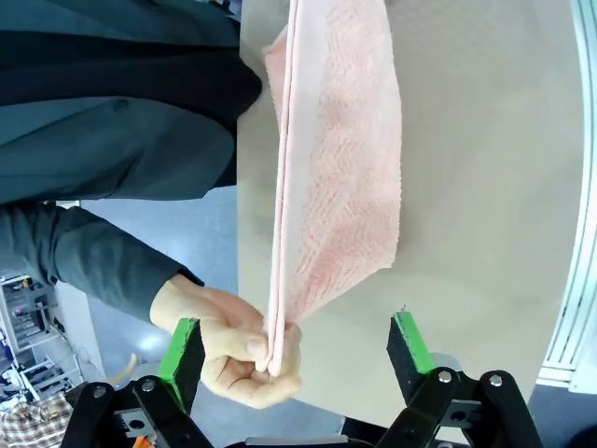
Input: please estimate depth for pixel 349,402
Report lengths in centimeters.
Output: 60.9 cm
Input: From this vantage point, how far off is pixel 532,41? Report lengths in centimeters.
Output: 35.2 cm
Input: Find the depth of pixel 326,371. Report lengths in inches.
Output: 24.5 in
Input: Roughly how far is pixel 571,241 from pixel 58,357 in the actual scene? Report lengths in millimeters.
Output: 5592 mm
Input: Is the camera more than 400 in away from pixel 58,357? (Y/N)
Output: N
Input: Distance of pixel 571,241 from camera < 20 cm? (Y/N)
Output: N
